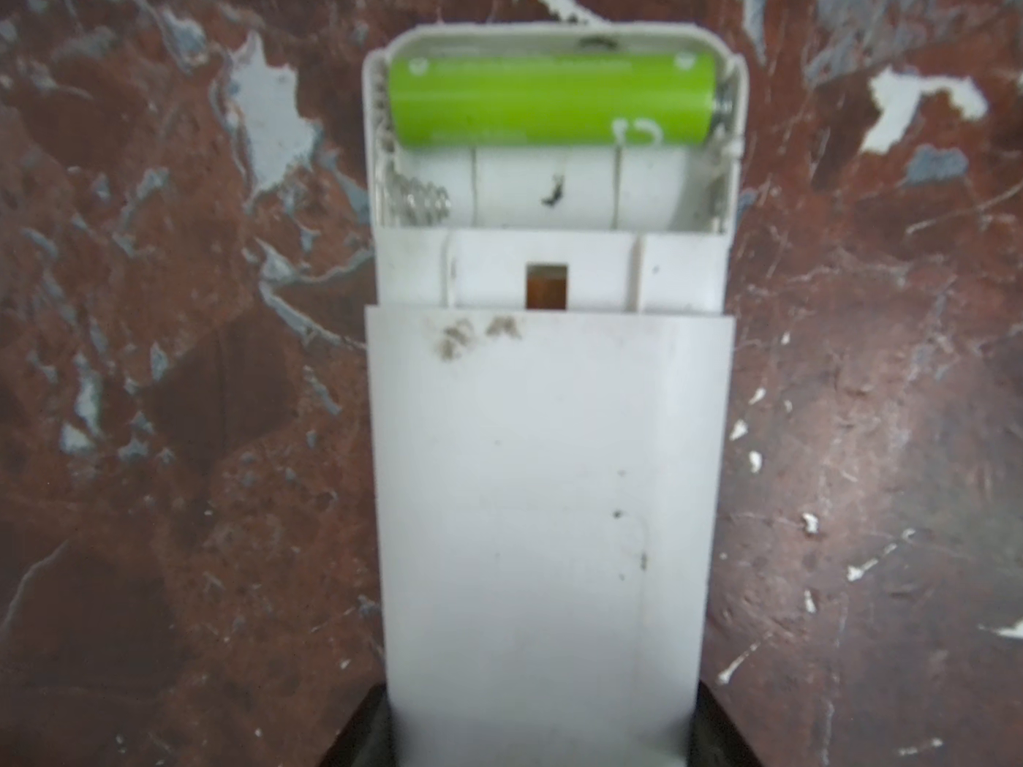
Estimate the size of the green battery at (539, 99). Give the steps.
Real span ~ 4.6 cm
Edges: (390, 101), (726, 97)
Apparent span = sqrt((726 - 390)**2 + (101 - 97)**2) = 336 px
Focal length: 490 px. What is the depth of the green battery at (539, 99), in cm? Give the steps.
Depth = focal length * real span / apparent span = 490 * 4.6 / 336 = 6.7 cm
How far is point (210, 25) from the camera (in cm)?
8.1
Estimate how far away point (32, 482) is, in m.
0.101
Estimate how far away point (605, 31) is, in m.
0.067
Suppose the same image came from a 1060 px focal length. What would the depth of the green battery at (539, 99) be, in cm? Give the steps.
Depth = focal length * real span / apparent span = 1060 * 4.6 / 336 = 14.5 cm
